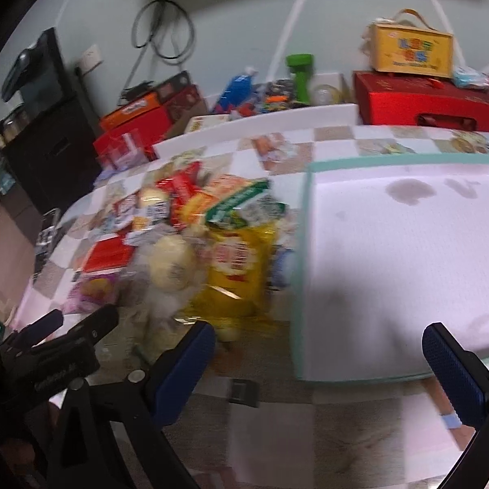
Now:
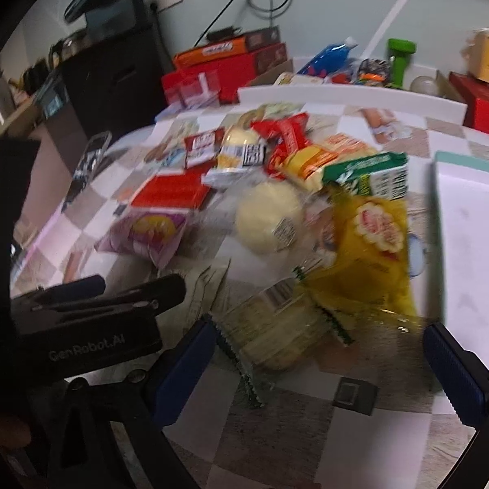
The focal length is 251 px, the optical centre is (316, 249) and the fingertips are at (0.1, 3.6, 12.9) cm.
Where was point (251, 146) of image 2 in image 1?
[158, 203]
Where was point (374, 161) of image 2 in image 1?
[240, 197]
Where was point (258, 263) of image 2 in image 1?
[171, 301]
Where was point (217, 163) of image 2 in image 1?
[134, 225]
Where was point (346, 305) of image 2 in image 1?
[223, 322]
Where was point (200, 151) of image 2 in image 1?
[125, 214]
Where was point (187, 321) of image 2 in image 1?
[126, 353]
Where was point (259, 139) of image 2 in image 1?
[166, 194]
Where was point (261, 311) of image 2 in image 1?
[163, 336]
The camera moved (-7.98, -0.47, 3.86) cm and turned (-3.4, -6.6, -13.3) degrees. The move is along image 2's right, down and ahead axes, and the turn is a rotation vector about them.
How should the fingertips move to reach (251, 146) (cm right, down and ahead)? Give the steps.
Same point in image 1: (158, 203)
Lens distortion: too large to triangulate
Depth by eye ≈ 25.5 cm
Right of the camera ≈ -7.2 cm
Down from the camera ≈ -11.5 cm
From the fingertips = (right, down, depth) - fingertips = (-7.2, -11.5, 25.5) - (0.1, 3.6, 12.9) = (-7.3, -15.1, 12.6) cm
Between the fingers? no
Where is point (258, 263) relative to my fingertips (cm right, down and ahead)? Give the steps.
Same point in image 1: (171, 301)
Lens distortion: too large to triangulate
Depth by eye ≈ 19.3 cm
Right of the camera = (x - centre x) × depth / focal length = (258 - 316) × 19.3 / 251 = -4.5 cm
Down from the camera = (y - centre y) × depth / focal length = (263 - 249) × 19.3 / 251 = 1.1 cm
From the fingertips = (right, down, depth) - fingertips = (-4.5, 1.1, 19.3) - (0.1, 3.6, 12.9) = (-4.6, -2.5, 6.4) cm
Between the fingers? no
